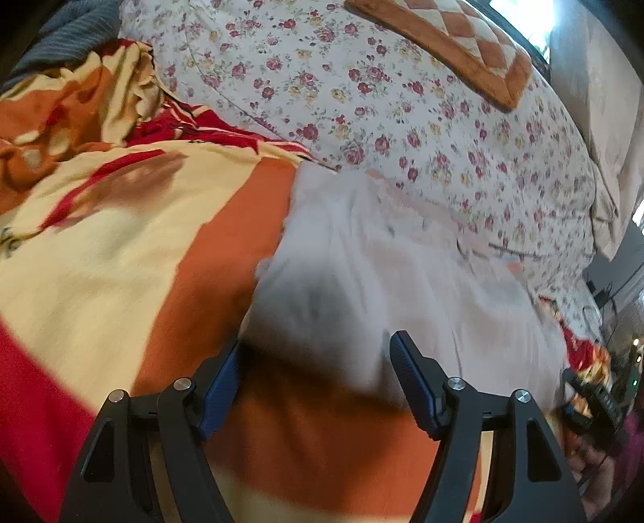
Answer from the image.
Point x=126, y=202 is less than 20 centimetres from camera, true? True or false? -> true
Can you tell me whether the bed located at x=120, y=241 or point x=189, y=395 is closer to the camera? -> point x=189, y=395
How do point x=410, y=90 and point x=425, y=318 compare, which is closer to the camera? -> point x=425, y=318
